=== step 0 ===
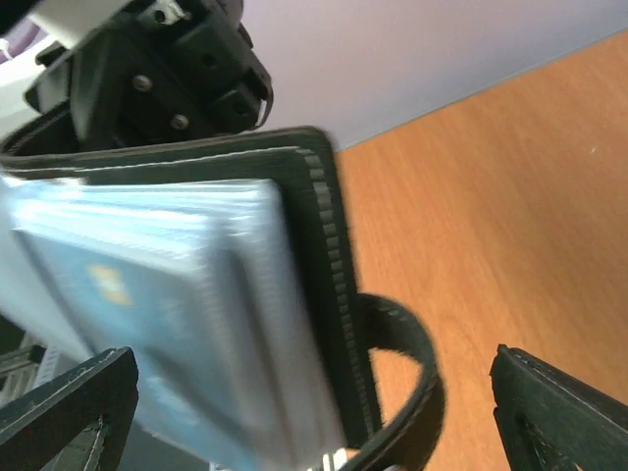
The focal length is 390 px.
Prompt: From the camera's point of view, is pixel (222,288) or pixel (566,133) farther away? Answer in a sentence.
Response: Checking pixel (566,133) against pixel (222,288), the farther from the camera turns out to be pixel (566,133).

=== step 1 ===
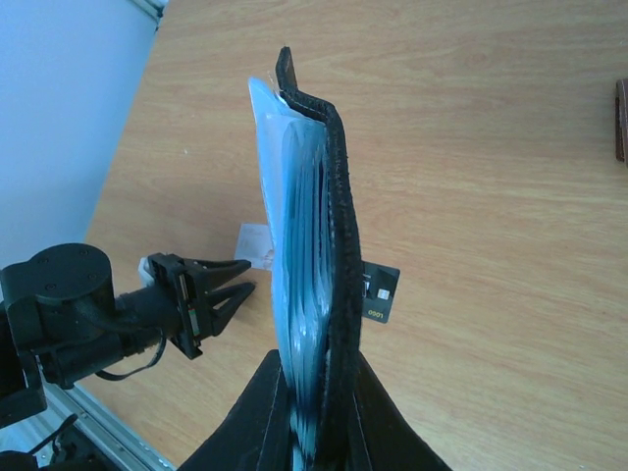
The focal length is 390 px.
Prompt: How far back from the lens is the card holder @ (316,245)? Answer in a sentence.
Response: The camera sees the card holder @ (316,245) at a depth of 0.078 m.

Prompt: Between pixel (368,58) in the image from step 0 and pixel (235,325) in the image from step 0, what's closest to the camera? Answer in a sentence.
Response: Between pixel (235,325) in the image from step 0 and pixel (368,58) in the image from step 0, the nearer to the camera turns out to be pixel (235,325) in the image from step 0.

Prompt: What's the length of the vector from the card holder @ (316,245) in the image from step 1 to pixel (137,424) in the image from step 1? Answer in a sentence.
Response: Measured in 3D, the distance from the card holder @ (316,245) in the image from step 1 to pixel (137,424) in the image from step 1 is 0.553 m.

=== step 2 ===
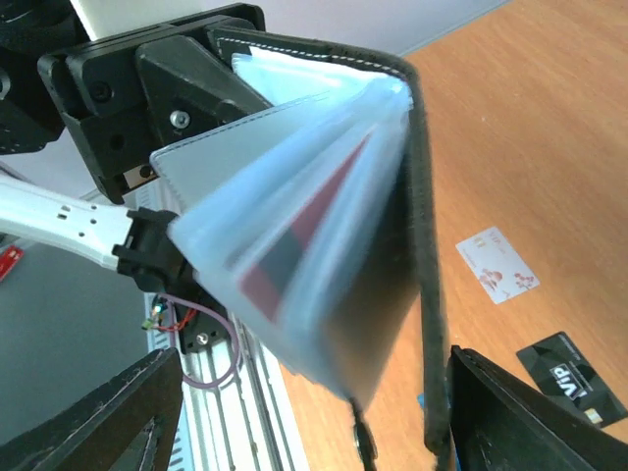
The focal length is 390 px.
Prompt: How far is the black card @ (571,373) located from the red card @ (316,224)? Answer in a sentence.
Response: As the crow flies, the black card @ (571,373) to the red card @ (316,224) is 0.403 m.

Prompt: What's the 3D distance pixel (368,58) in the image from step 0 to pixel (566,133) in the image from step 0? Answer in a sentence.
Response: In the real scene, pixel (368,58) in the image from step 0 and pixel (566,133) in the image from step 0 are separated by 0.327 m, point to point.

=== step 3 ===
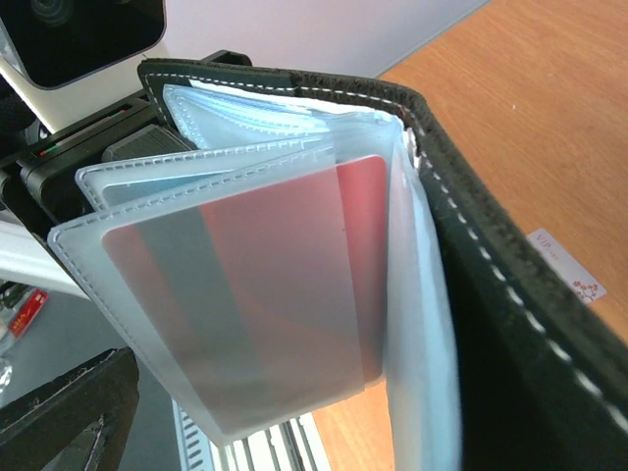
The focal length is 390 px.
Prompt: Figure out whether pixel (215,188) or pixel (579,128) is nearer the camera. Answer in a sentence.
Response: Looking at pixel (579,128) and pixel (215,188), the camera sits closer to pixel (215,188).

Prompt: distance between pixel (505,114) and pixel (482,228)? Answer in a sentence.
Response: A string stretched from pixel (505,114) to pixel (482,228) would measure 0.501 m.

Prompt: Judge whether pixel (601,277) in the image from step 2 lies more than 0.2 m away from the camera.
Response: Yes

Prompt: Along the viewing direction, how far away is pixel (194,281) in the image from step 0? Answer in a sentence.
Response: The camera is separated from pixel (194,281) in the image from step 0 by 0.079 m.

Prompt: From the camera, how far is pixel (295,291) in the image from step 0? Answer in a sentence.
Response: The picture puts pixel (295,291) in the image from step 0 at a depth of 0.089 m.

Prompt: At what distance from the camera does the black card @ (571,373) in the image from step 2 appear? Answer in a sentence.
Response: The black card @ (571,373) in the image from step 2 sits 0.369 m from the camera.

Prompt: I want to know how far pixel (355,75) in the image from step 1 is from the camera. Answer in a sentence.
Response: From the lens, pixel (355,75) in the image from step 1 is about 0.456 m away.

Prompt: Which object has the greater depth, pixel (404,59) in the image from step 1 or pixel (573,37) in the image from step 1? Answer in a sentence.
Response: Measured from the camera, the farther of pixel (404,59) in the image from step 1 and pixel (573,37) in the image from step 1 is pixel (404,59) in the image from step 1.

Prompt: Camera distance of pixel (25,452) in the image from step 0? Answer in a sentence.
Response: Pixel (25,452) in the image from step 0 has a depth from the camera of 0.060 m.

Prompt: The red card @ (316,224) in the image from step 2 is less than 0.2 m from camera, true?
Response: Yes

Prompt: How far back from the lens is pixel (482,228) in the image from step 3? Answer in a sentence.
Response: Pixel (482,228) in the image from step 3 sits 0.060 m from the camera.

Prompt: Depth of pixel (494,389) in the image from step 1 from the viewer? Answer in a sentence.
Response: As far as I can tell, pixel (494,389) in the image from step 1 is 0.309 m from the camera.

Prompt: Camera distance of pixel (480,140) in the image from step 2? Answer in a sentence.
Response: Pixel (480,140) in the image from step 2 lies at roughly 0.533 m from the camera.

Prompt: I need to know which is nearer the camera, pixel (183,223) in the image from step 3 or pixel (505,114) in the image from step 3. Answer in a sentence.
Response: Pixel (183,223) in the image from step 3 and pixel (505,114) in the image from step 3 differ in depth, and the closer of them is pixel (183,223) in the image from step 3.

